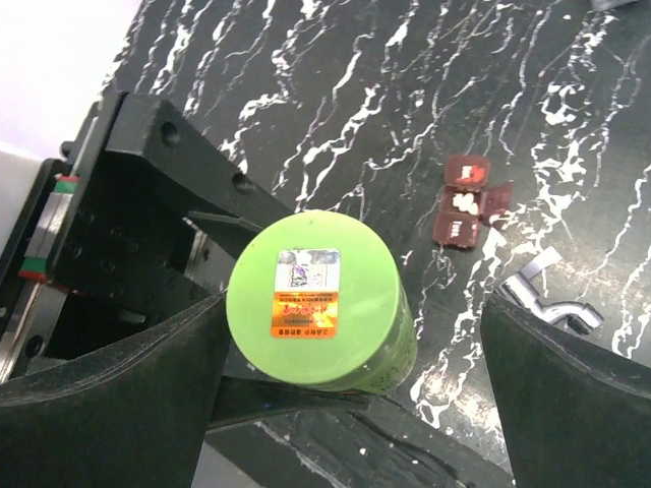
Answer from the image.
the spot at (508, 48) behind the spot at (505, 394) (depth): 31.1 centimeters.
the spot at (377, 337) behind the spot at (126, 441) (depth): 2.7 centimeters.
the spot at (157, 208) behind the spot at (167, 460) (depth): 5.5 centimeters.
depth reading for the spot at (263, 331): 12.1 centimeters.
